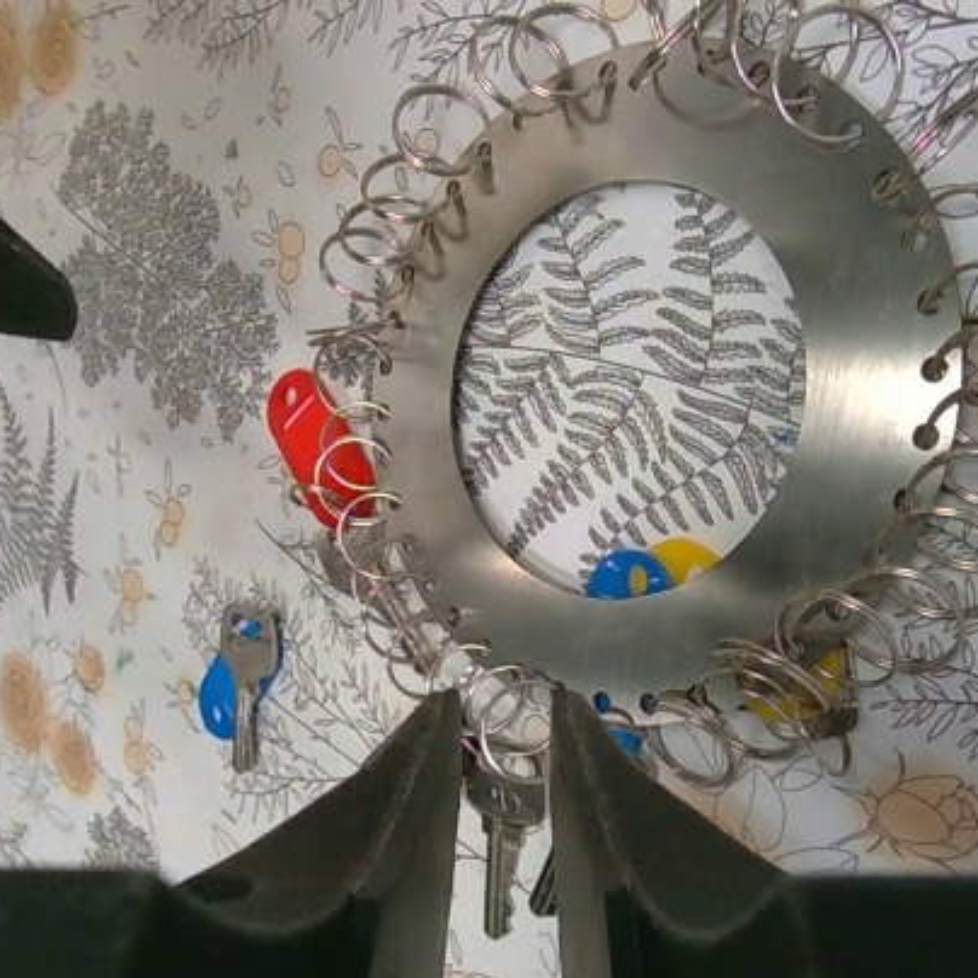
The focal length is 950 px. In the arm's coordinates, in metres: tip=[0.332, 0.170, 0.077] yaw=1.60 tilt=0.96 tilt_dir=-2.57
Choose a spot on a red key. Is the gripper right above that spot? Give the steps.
Red key: at (303, 424)
Spot straight below the gripper: (677, 663)
Gap right in the image ≈ -0.114 m
Gap up in the image ≈ 0.053 m
Image right, in the arm's axes = (cos(yaw), sin(yaw)) = (cos(1.60), sin(1.60)) = (-0.029, 1.000)
Image up, in the arm's axes = (-sin(yaw), cos(yaw)) = (-1.000, -0.029)
Move = gap right * image right + gap up * image up = -0.114 * (-0.029, 1.000) + 0.053 * (-1.000, -0.029) = (-0.050, -0.116) m
Target = tip + move = (0.332, 0.170) + (-0.050, -0.116) = (0.282, 0.054) m
Length of the move = sqrt((-0.050)^2 + (-0.116)^2) = 0.126 m
Lined up (within 0.02 m)? 0.126 >= 0.02, so no
